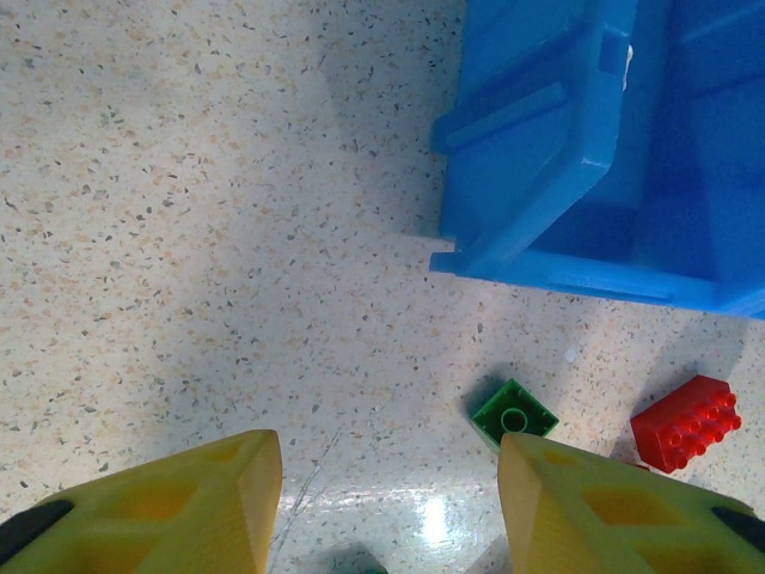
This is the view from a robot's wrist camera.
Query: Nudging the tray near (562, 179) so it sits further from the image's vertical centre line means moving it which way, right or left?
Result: right
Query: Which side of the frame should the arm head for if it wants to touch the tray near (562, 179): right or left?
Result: right
